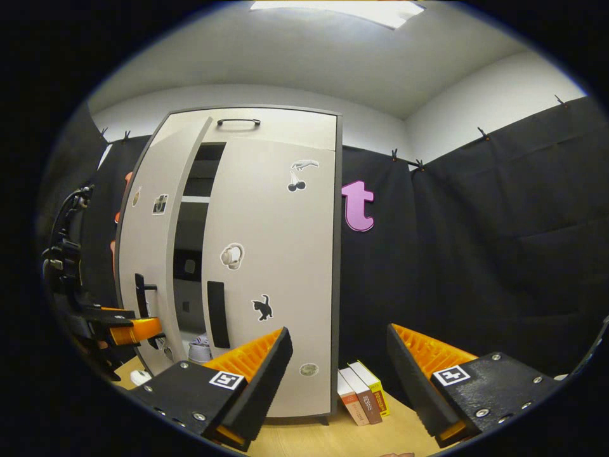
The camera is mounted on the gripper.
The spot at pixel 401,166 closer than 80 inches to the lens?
yes
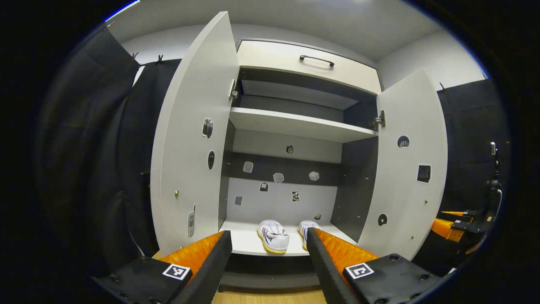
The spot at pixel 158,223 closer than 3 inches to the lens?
no
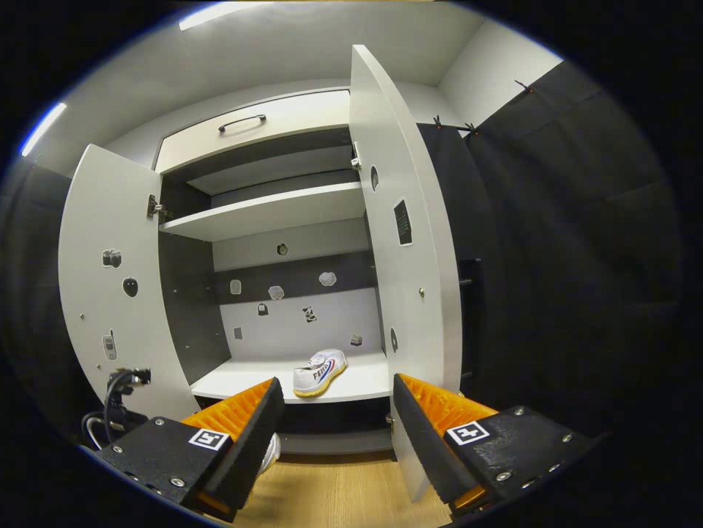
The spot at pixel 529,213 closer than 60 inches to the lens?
yes
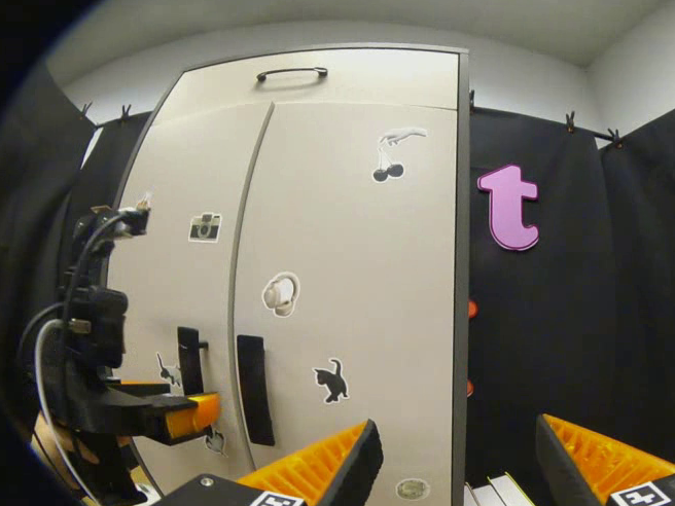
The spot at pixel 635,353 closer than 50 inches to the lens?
yes
